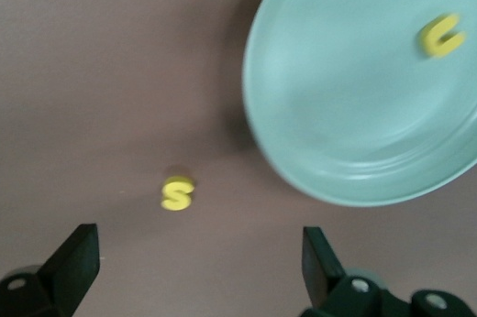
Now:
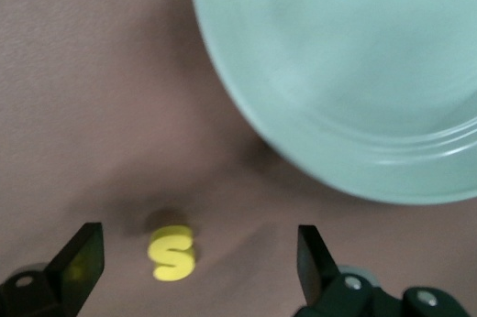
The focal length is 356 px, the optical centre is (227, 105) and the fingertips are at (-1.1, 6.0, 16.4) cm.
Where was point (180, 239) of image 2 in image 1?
[185, 186]
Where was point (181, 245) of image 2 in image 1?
[185, 189]
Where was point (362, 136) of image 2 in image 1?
[313, 153]
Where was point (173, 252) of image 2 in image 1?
[178, 193]
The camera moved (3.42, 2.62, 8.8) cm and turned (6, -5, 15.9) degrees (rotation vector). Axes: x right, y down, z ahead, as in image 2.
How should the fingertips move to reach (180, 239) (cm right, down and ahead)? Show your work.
Same point in image 1: (185, 186)
Lens distortion: small
Without the rotation = (185, 186) rotated by (-6, 5, -15.9) degrees = (245, 230)
Disparity in x = 245 - 180 = 65 px
Pixels from centre = 245 - 227 = 18 px
Depth = (focal length × move right - pixels from centre × move ahead) / disparity = (356 × 3.42 - 18 × 8.8) / 65 = (1217.52 - 158.4) / 65 = 1059.12 / 65 = 16.3 cm
Right of the camera = (x - centre x) × depth / focal length = (180 - 227) × 16.3 / 356 = -2.2 cm
Down from the camera = (y - centre y) × depth / focal length = (239 - 105) × 16.3 / 356 = 6.1 cm
Offset = (right, down, depth) - fingertips = (-2.2, 6.1, 16.3) - (-1.1, 6.0, 16.4) = (-1.1, 0.1, -0.1) cm
Between the fingers? yes
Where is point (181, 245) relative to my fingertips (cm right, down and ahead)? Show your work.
Same point in image 1: (185, 189)
Lens distortion: small
Without the rotation = (185, 189) rotated by (-6, 5, -15.9) degrees = (246, 233)
Disparity in x = 246 - 181 = 65 px
Pixels from centre = 246 - 227 = 19 px
Depth = (focal length × move right - pixels from centre × move ahead) / disparity = (356 × 3.42 - 19 × 8.8) / 65 = (1217.52 - 167.2) / 65 = 1050.32 / 65 = 16.2 cm
Right of the camera = (x - centre x) × depth / focal length = (181 - 227) × 16.2 / 356 = -2.1 cm
Down from the camera = (y - centre y) × depth / focal length = (245 - 105) × 16.2 / 356 = 6.4 cm
Offset = (right, down, depth) - fingertips = (-2.1, 6.4, 16.2) - (-1.1, 6.0, 16.4) = (-1.0, 0.4, -0.2) cm
Between the fingers? yes
